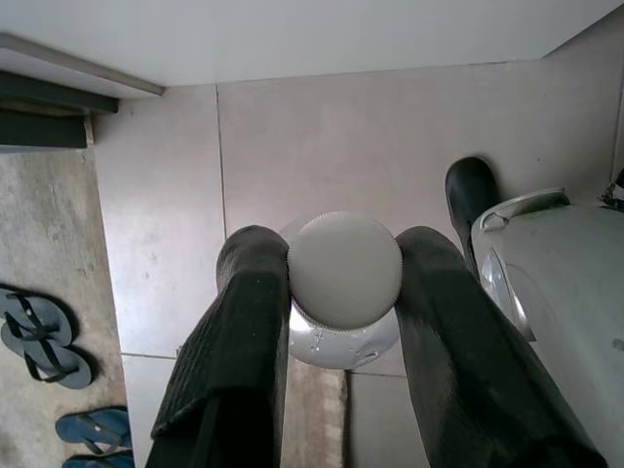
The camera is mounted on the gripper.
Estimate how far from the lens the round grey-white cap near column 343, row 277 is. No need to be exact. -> 0.09 m
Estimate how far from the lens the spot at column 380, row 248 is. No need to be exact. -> 0.09 m
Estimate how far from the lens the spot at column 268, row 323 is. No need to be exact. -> 0.06 m
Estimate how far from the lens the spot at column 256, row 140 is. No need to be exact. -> 0.65 m
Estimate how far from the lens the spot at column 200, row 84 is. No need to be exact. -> 0.65 m
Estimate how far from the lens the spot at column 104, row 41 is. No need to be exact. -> 0.39 m
